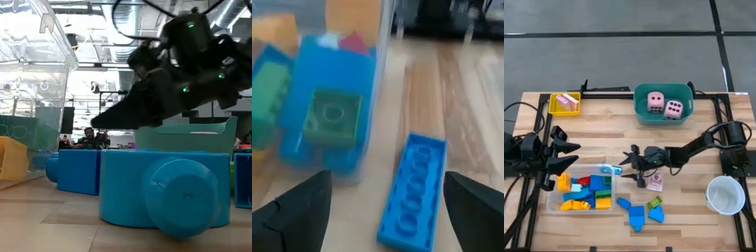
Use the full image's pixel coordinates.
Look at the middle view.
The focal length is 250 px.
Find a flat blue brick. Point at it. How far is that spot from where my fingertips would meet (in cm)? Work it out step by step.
Where the fingertips would meet: at (389, 180), depth ~ 10.9 cm
Flat blue brick: at (412, 190), depth ~ 17.1 cm
Ahead = object depth - fingertip depth = 17.1 - 10.9 = 6.2 cm
Right of the fingertips ~ 2.2 cm
Down from the fingertips ~ 1.7 cm
Total distance = sqrt(ahead**2 + right**2 + down**2) = sqrt(6.2**2 + 2.2**2 + 1.7**2) = 6.8 cm
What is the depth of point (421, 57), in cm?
35.3
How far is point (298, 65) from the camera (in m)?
0.196
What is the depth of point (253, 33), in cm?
23.7
